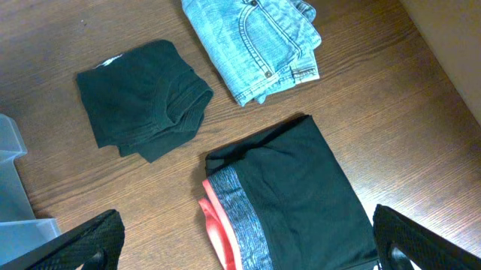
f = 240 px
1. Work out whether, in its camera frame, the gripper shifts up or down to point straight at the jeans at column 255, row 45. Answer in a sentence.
Nudge it up.
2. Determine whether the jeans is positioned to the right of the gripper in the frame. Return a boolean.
true
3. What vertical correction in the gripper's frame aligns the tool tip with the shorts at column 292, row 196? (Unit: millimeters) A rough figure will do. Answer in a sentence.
Go 144 millimeters down.
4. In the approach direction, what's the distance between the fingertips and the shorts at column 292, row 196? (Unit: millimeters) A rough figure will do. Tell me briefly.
The shorts: 196 millimeters.
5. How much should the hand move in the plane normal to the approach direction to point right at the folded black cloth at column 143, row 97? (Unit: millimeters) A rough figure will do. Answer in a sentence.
Go 133 millimeters left and 23 millimeters down.
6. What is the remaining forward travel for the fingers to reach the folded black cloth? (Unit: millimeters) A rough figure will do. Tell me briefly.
Something like 254 millimeters.
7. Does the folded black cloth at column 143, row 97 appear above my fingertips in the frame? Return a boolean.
True.
